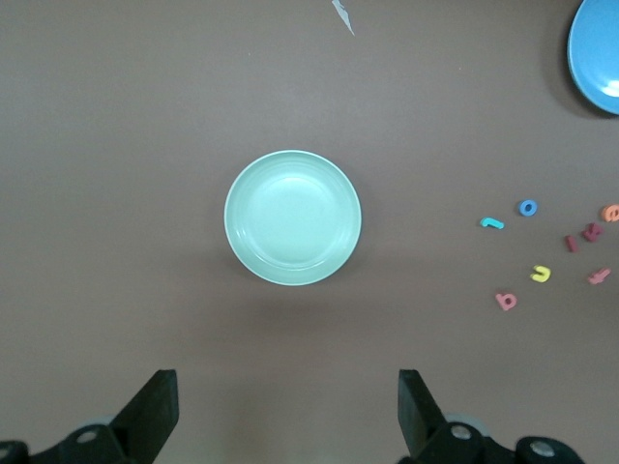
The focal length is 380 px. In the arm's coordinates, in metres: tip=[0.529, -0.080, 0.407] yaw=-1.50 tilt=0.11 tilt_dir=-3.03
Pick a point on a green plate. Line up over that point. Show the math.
Green plate: at (293, 217)
Spot straight below the gripper: (304, 224)
Error right in the picture ≈ -0.015 m
Error up in the picture ≈ 0.010 m
Picture right, in the arm's axes = (cos(yaw), sin(yaw)) = (cos(-1.50), sin(-1.50)) = (0.071, -0.997)
Picture up, in the arm's axes = (-sin(yaw), cos(yaw)) = (0.997, 0.071)
Move = error right × picture right + error up × picture up = -0.015 × (0.071, -0.997) + 0.010 × (0.997, 0.071) = (0.009, 0.016) m
New position = tip + move = (0.529, -0.080) + (0.009, 0.016) = (0.538, -0.064) m
Length of the move = √(0.009² + 0.016²) = 0.018 m
Lined up to begin with (within 0.02 m)? 0.018 < 0.02, so yes
